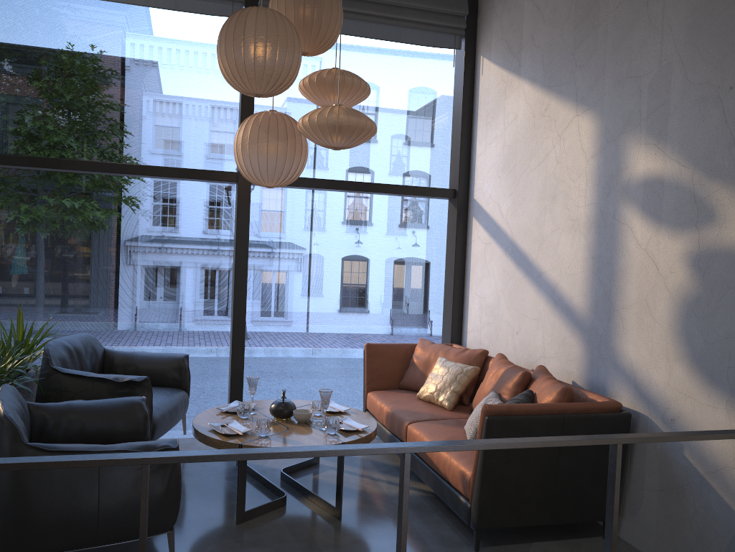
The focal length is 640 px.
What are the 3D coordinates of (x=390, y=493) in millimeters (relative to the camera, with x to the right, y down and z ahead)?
(138, 1322, 3876)

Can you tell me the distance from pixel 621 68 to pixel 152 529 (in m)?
3.33

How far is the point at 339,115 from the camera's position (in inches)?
139

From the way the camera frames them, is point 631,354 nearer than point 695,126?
No

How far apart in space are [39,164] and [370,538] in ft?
11.2

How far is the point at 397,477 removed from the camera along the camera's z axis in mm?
4160

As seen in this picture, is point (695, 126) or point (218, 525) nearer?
point (695, 126)

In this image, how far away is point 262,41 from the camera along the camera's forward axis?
10.9 ft

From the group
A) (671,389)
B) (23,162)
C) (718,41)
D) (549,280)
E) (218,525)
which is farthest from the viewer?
(23,162)

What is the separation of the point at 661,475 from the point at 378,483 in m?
1.68

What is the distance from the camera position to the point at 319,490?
387 cm

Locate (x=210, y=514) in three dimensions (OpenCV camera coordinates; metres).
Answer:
(-0.85, 1.29, 3.45)

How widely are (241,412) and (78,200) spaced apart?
217 centimetres

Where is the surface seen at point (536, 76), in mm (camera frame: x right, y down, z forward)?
(1164, -1372, 4383)

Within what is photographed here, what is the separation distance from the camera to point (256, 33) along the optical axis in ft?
10.9

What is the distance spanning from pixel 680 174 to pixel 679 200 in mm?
127

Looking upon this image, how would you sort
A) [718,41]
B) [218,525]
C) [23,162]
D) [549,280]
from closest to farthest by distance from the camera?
[718,41]
[218,525]
[549,280]
[23,162]

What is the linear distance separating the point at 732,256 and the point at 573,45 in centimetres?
184

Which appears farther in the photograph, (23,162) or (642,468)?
(23,162)

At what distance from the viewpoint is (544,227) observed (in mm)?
4219

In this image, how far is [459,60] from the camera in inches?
214

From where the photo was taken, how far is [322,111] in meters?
3.57

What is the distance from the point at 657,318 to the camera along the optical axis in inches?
125
